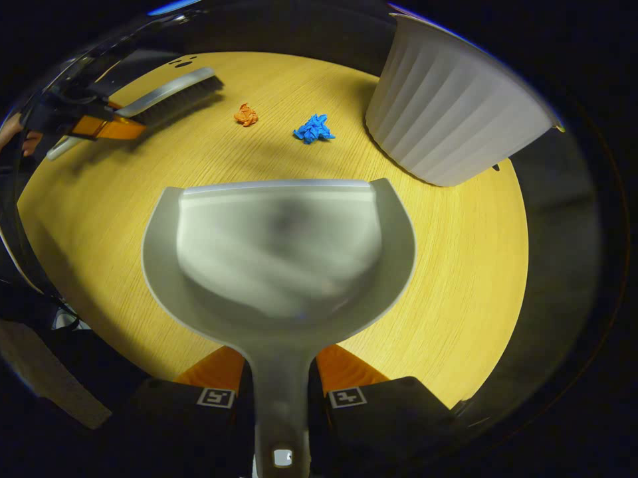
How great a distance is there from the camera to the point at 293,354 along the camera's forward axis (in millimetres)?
101

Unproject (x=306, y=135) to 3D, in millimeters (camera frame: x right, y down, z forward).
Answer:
(-10, -144, 232)

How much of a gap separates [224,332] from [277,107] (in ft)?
1.078

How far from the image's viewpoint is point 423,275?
0.226 meters

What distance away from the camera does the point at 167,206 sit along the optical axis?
14.6 cm

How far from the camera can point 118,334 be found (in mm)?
137

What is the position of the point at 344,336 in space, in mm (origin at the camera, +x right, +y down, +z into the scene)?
(17, 64, 112)

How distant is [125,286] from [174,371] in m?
0.122

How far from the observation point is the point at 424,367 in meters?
0.195

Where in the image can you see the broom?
[173, 99]

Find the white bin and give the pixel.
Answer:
(452,119)

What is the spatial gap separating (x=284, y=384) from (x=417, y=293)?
0.189 metres

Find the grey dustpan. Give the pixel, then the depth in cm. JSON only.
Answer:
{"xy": [280, 251], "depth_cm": 16.7}

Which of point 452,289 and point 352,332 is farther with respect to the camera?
point 452,289

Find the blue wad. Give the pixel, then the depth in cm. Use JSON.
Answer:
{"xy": [312, 128], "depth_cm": 22.6}

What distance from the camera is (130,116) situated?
128 millimetres

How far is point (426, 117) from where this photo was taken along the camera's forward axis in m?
0.164

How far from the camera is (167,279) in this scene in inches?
4.83

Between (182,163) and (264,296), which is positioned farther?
(182,163)

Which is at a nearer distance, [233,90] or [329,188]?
[329,188]

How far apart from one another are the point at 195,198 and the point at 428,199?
27.8 centimetres
